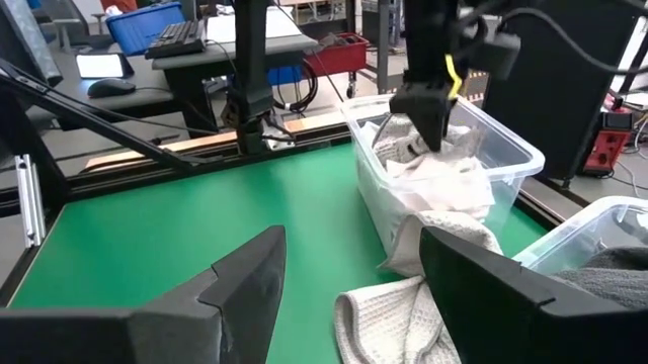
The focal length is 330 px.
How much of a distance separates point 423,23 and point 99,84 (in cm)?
106.8

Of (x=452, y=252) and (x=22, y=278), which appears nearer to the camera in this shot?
(x=452, y=252)

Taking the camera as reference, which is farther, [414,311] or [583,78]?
[583,78]

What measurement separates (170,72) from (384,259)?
2.688ft

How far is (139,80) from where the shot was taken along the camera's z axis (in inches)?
45.17

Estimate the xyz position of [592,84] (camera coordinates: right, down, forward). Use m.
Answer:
(1.348, -0.504, 1.652)

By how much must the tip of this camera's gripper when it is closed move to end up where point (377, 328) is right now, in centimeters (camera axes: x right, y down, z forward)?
(4.0, 13.2, 22.9)

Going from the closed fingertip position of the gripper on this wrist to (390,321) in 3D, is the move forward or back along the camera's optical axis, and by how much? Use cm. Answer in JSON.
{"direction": "forward", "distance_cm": 23.8}

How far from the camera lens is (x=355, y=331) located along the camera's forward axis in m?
0.33

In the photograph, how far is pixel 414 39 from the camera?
0.35 m

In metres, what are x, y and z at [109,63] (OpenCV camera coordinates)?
(-0.797, -0.439, 1.186)

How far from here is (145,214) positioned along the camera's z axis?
595 millimetres

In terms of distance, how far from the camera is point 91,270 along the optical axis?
0.49m

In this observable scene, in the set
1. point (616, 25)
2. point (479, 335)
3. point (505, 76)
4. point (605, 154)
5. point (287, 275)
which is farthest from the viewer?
point (605, 154)

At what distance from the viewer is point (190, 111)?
1.00 meters

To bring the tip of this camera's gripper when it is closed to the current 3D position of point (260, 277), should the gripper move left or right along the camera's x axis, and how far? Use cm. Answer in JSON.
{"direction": "left", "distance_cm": 2.6}

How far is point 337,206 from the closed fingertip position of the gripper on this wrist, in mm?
465

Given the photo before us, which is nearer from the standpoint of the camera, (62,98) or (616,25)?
(62,98)

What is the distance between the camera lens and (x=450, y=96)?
1.071 feet

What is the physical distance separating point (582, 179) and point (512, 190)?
7.156 ft

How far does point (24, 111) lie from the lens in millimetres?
554

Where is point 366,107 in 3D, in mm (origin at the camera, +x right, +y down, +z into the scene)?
(62, -122, 529)

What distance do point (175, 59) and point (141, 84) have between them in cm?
29.8

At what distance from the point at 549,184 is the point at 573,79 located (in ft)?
2.15

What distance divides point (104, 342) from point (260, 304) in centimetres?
4.4

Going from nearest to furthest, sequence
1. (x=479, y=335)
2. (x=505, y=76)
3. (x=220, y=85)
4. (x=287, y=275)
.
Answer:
1. (x=479, y=335)
2. (x=505, y=76)
3. (x=287, y=275)
4. (x=220, y=85)

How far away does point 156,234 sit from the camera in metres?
0.55
